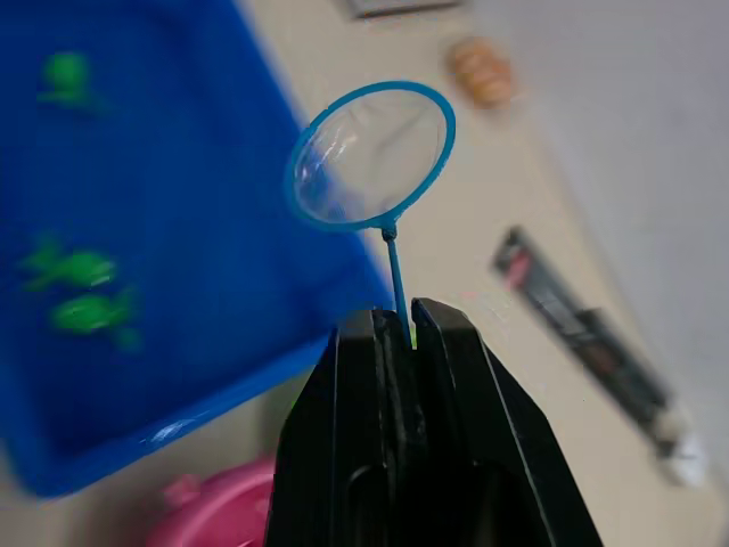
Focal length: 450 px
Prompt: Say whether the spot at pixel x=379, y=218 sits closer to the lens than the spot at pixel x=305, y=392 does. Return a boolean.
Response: False

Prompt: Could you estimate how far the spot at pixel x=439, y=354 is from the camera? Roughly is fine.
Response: The spot at pixel x=439, y=354 sits about 7cm away.

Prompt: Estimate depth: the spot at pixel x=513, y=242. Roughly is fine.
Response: The spot at pixel x=513, y=242 sits about 50cm away.

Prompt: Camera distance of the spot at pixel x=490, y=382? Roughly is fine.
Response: Close to 7cm.

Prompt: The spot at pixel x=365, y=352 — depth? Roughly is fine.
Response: 7cm.

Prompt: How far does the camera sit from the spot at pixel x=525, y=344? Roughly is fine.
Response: 44cm from the camera.

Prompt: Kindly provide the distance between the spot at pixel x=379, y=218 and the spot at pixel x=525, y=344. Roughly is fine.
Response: Somewhere around 33cm.

